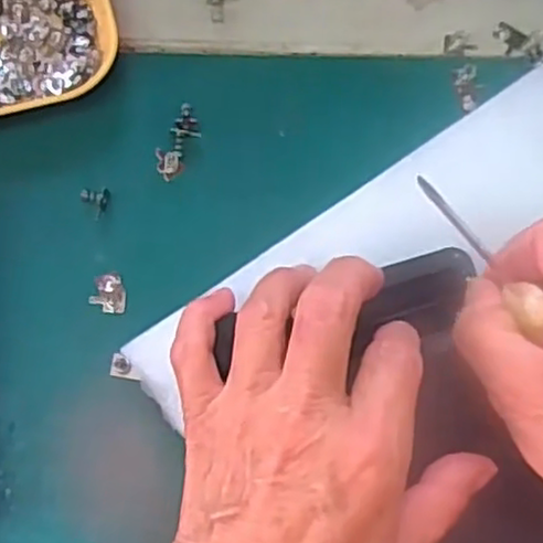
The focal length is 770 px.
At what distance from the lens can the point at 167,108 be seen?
0.334 meters

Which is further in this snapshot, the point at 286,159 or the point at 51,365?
the point at 286,159

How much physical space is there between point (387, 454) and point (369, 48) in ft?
0.633

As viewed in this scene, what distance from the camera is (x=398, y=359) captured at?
0.267 m

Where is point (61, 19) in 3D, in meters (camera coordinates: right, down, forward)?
(-0.094, -0.113, 0.333)

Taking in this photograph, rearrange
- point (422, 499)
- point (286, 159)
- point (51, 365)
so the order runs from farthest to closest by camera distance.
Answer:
point (286, 159), point (51, 365), point (422, 499)

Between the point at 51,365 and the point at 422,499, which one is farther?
the point at 51,365

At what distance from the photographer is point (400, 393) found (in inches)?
10.22

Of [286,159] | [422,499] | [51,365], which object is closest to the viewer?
[422,499]

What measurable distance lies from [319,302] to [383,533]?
0.243ft

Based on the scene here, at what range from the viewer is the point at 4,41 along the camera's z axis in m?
0.327

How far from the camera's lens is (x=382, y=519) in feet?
0.804

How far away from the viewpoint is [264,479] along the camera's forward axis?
0.812 ft

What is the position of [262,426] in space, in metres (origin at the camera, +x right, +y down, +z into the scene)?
(-0.004, 0.050, 0.253)

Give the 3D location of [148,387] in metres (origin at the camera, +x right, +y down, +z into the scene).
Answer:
(-0.050, 0.047, 0.307)

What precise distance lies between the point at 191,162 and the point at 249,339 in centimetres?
10.0

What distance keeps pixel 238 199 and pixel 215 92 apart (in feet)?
0.161

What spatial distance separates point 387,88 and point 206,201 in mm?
97

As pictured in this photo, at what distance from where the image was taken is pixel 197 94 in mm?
338

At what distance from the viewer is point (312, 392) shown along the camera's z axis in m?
0.251

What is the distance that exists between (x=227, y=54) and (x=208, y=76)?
0.048 ft

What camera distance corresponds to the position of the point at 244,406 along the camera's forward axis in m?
0.260

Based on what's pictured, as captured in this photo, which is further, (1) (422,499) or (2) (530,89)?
(2) (530,89)
